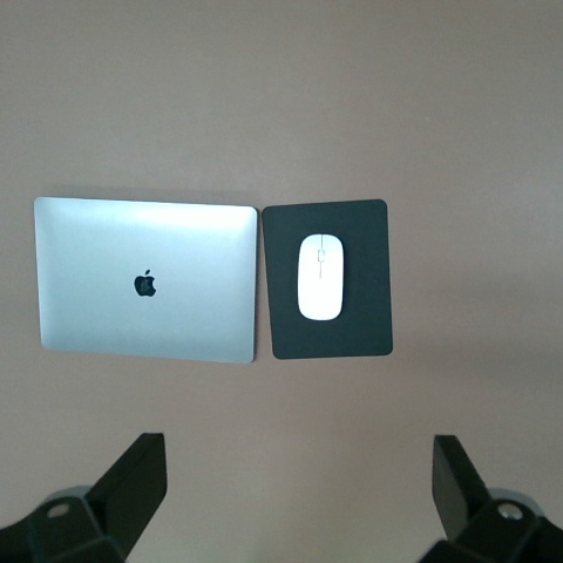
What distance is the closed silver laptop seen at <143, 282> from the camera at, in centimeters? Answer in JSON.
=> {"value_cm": 61.3}
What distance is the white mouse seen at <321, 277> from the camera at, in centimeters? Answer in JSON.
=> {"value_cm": 58.4}
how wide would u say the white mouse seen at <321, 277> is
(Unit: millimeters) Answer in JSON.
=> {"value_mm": 57}
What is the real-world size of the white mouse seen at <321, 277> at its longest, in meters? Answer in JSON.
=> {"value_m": 0.113}
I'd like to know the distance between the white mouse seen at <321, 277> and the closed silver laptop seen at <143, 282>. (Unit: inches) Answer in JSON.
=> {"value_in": 9.6}
